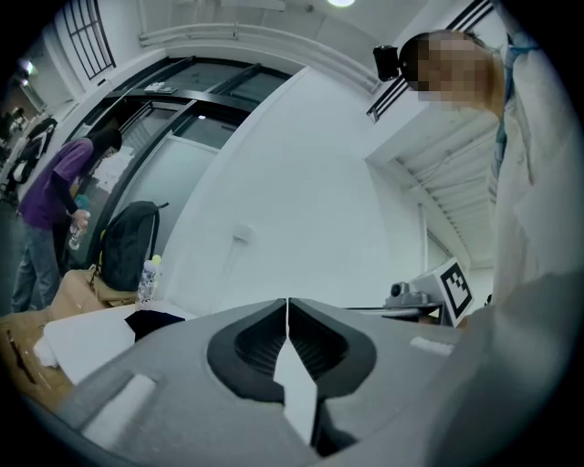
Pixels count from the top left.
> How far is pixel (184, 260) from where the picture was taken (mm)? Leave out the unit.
633
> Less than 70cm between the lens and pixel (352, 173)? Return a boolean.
False
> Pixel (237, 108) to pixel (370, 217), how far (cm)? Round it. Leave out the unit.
190
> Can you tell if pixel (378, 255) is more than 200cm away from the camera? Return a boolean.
False
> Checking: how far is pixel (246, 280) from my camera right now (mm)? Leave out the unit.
715
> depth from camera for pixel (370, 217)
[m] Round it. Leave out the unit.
1.14
